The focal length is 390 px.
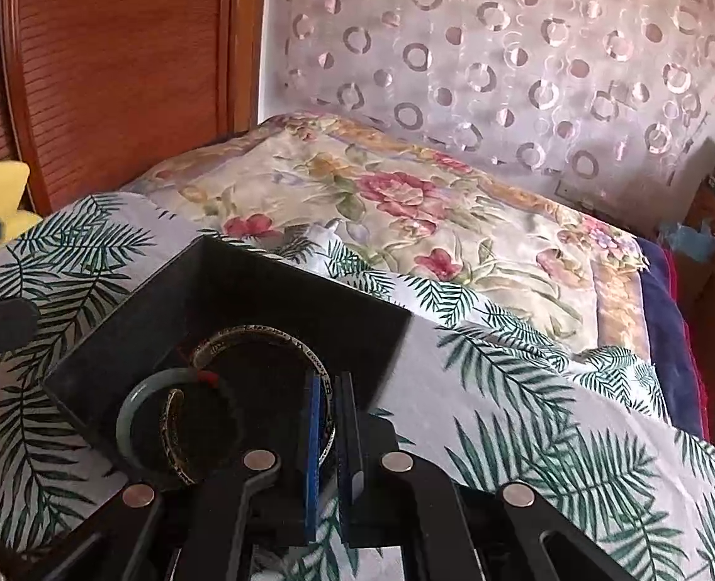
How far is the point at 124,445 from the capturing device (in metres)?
0.155

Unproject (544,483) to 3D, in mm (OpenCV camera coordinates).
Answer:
(107, 107, 180)

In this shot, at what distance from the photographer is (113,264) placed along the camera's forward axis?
264 millimetres

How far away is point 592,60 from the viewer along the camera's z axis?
51.05 inches

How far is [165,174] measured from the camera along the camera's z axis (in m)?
0.820

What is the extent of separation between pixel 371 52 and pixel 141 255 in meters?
1.875

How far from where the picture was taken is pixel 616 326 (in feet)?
2.405

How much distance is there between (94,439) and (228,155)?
97.4 cm

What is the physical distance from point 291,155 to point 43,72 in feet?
2.349

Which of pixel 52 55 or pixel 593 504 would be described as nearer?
pixel 593 504

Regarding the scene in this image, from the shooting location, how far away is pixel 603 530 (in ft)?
0.513

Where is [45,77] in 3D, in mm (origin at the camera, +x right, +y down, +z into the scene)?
(-652, -459, 525)

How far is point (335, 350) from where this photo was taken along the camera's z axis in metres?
0.202

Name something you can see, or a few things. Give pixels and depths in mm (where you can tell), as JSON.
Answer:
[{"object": "pale green bangle", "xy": [128, 414]}, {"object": "large patterned bangle", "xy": [260, 332]}, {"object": "black open-topped box", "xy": [228, 298], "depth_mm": 217}]

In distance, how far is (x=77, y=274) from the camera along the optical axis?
250mm

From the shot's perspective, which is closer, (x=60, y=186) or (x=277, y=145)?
(x=60, y=186)

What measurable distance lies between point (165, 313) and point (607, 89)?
1959 mm

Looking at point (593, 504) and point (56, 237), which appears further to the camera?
point (56, 237)
